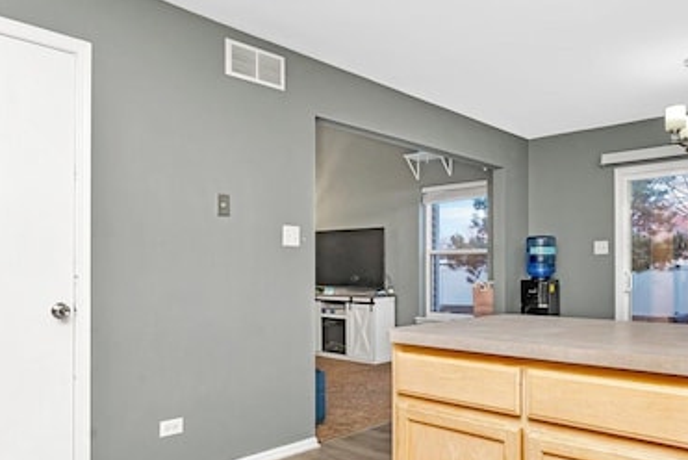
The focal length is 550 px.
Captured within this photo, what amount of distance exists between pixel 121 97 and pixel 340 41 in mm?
1358

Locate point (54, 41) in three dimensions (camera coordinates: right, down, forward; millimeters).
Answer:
(-1273, -825, 2542)

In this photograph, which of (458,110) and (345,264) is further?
(345,264)

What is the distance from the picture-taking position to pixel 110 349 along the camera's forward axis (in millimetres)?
2612

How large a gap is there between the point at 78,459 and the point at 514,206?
15.2 feet

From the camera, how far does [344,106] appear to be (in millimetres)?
3890

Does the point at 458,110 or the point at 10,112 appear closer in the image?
the point at 10,112

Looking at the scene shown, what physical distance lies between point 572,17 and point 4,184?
2.99m

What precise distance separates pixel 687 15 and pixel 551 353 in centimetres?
257

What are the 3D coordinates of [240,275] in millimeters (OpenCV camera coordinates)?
(-586, 265, 3149)

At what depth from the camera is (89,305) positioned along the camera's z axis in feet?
8.35

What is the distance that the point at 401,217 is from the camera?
22.8 ft

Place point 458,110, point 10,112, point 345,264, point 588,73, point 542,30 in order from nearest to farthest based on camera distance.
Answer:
1. point 10,112
2. point 542,30
3. point 588,73
4. point 458,110
5. point 345,264

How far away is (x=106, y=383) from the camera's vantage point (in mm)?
2588

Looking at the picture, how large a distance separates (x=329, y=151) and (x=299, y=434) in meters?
4.92

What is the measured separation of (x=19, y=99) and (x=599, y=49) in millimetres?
3305

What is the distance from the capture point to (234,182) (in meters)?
3.16

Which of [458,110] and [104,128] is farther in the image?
[458,110]

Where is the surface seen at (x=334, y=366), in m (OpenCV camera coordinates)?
(-0.10, 1.59, 6.32)

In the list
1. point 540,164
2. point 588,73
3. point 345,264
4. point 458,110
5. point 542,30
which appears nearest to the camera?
point 542,30

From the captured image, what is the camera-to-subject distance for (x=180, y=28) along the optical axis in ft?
9.88

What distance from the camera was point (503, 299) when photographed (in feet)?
18.6

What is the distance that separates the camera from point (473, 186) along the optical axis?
641 cm
